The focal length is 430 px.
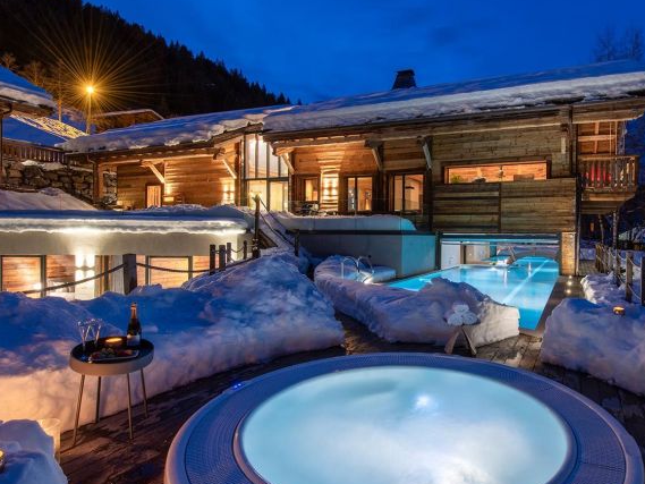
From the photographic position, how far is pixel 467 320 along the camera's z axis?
5471 millimetres

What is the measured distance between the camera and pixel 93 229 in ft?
37.6

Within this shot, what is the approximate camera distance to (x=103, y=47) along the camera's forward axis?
45086 mm

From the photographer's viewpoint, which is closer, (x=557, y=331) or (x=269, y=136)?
(x=557, y=331)

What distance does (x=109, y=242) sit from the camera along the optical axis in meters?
11.6

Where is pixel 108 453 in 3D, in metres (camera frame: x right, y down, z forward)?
(-1.55, 1.59, 3.61)

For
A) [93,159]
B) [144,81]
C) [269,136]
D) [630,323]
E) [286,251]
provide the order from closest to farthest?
[630,323]
[286,251]
[269,136]
[93,159]
[144,81]

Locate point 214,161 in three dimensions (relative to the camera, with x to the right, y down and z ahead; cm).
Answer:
(-417, -332, 1877)

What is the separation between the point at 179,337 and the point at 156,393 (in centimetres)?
59

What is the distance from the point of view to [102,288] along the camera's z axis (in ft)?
40.4

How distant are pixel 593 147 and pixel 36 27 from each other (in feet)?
149

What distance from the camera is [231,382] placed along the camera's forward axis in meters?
4.90

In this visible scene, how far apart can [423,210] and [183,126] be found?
9.95m

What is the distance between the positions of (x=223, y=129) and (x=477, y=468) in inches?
596

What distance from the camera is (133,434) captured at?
388 cm

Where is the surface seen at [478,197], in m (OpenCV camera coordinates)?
(5.30, -1.49, 13.71)

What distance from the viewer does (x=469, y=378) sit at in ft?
14.6

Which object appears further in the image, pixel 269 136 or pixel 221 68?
pixel 221 68

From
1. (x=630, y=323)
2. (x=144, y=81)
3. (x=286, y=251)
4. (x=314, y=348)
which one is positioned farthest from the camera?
(x=144, y=81)

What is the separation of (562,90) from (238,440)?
1192 cm

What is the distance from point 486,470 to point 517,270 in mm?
11987

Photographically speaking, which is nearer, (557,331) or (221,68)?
(557,331)

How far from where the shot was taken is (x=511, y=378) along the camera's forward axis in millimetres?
4225
